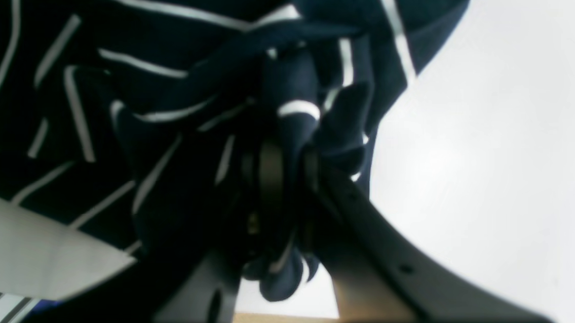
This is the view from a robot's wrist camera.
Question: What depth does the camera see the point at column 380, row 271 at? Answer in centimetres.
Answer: ~5.7 cm

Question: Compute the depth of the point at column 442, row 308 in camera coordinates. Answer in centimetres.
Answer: ~4.7 cm

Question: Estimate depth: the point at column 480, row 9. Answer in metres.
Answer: ~0.158 m

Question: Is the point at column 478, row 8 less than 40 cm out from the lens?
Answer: yes

